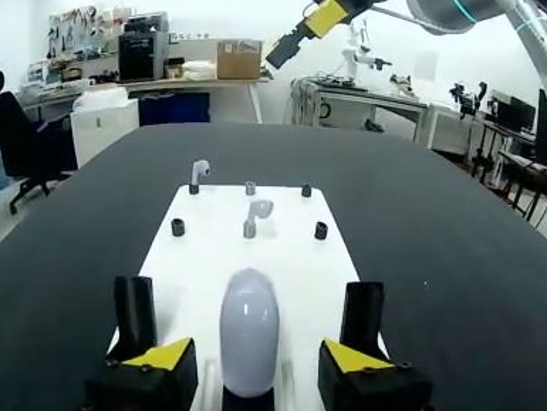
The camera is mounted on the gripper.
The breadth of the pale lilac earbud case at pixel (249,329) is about 0.022 m.
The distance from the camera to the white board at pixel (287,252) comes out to 0.234 m.
